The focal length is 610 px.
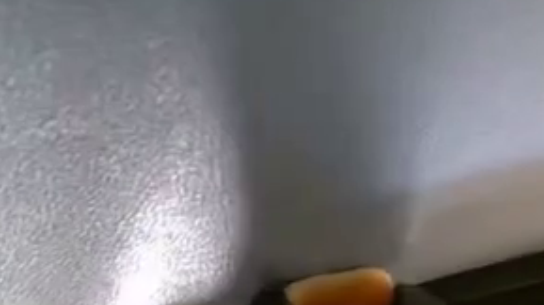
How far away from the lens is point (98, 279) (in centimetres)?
9.3

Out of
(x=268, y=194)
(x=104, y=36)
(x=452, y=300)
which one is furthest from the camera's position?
(x=452, y=300)

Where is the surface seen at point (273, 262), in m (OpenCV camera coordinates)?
(0.000, 0.018, 0.097)

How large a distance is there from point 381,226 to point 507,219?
2.2cm

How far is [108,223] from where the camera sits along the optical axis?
0.08m

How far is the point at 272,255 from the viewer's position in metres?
0.09

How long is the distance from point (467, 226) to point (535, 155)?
0.02 metres

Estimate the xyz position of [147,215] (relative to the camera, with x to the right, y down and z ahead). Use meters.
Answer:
(-0.016, 0.008, 0.078)

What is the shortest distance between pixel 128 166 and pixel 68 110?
1.2cm

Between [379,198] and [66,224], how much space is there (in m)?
0.04

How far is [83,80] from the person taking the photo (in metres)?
0.06

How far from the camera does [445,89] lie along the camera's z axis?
2.60 inches

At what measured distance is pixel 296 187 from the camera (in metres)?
0.08

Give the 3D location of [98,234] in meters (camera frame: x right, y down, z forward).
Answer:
(-0.023, 0.011, 0.081)

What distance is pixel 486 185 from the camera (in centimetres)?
8.6

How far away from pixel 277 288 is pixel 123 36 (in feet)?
0.21

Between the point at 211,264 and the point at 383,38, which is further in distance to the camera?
the point at 211,264

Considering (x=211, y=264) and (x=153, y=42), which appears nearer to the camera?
(x=153, y=42)

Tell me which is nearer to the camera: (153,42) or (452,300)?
(153,42)

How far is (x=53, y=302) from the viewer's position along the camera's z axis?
0.318 ft

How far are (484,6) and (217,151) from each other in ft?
0.10

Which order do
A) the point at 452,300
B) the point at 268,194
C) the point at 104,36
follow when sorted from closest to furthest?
the point at 104,36, the point at 268,194, the point at 452,300

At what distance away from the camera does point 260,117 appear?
65 millimetres
